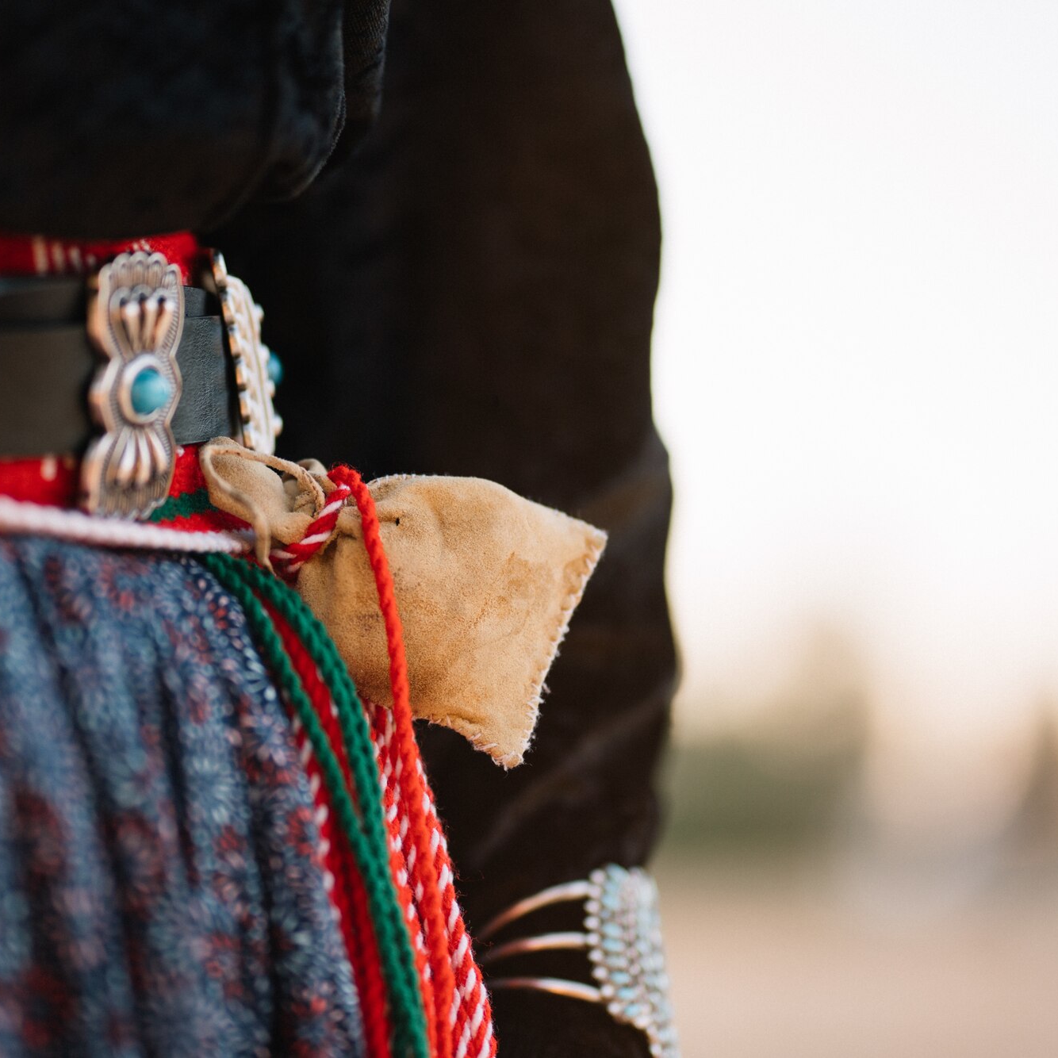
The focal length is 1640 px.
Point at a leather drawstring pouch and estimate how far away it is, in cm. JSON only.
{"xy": [440, 584], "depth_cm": 43.4}
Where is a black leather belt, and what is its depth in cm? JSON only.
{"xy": [5, 371], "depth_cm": 34.9}
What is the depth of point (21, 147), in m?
0.336
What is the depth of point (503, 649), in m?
0.444
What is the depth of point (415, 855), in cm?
41.7
